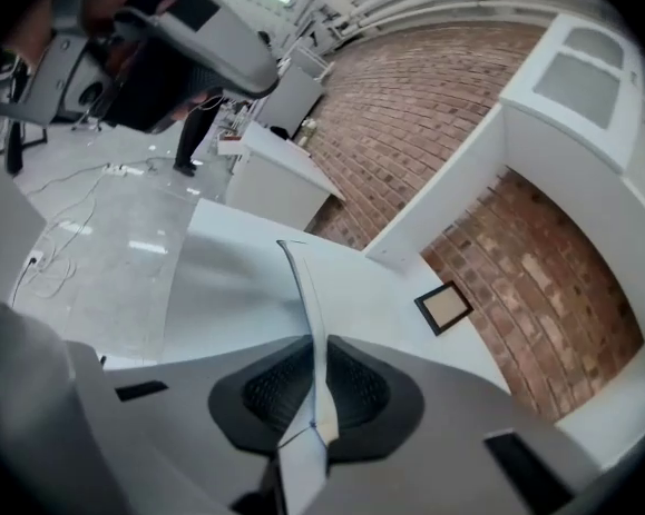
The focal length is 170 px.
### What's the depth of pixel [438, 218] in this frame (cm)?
39.8

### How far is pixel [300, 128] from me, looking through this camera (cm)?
166.7

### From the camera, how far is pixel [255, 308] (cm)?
15.6

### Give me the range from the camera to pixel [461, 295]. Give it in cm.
39.3

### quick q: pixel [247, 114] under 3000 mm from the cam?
Yep.

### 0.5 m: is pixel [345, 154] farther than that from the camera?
Yep.

